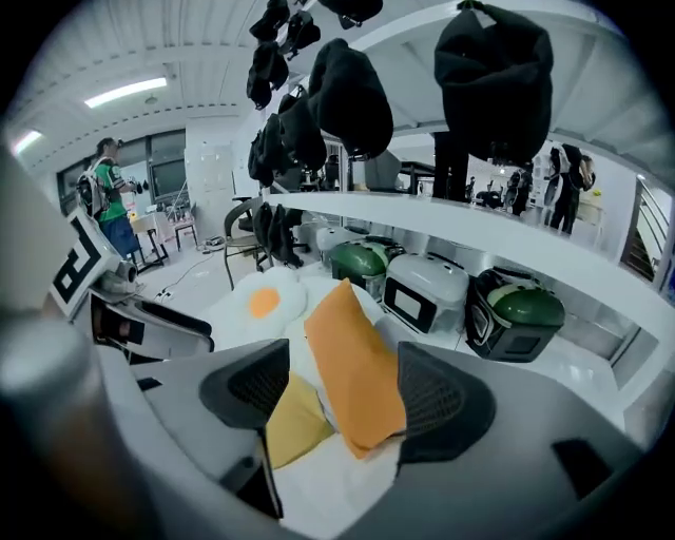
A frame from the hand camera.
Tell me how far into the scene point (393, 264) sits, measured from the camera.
About 60.2 centimeters
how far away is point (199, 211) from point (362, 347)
About 361.6 centimeters
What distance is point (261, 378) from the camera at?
About 6.0 centimeters
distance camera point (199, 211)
About 240.4 centimeters
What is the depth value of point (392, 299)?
About 62.3 centimeters
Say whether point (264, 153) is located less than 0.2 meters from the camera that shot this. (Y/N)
N
